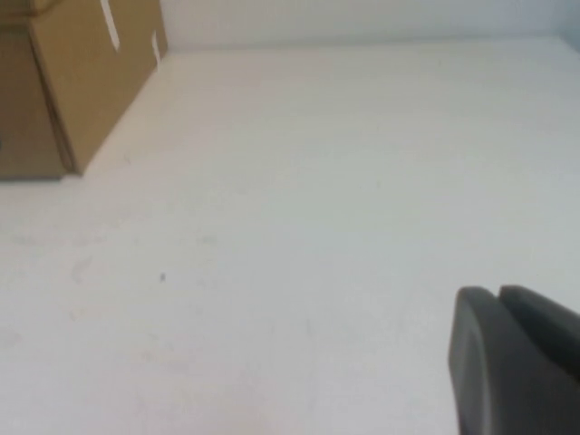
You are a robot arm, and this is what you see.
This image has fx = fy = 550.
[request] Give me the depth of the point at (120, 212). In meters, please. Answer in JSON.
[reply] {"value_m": 0.432}
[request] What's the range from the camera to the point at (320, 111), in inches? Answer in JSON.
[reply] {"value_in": 22.8}
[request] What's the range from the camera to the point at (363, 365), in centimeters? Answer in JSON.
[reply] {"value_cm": 29.5}
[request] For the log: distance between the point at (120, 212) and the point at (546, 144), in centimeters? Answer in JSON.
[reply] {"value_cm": 37.4}
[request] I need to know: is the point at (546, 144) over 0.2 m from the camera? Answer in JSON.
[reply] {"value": true}
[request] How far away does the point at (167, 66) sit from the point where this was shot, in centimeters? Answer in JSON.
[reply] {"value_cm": 72.1}
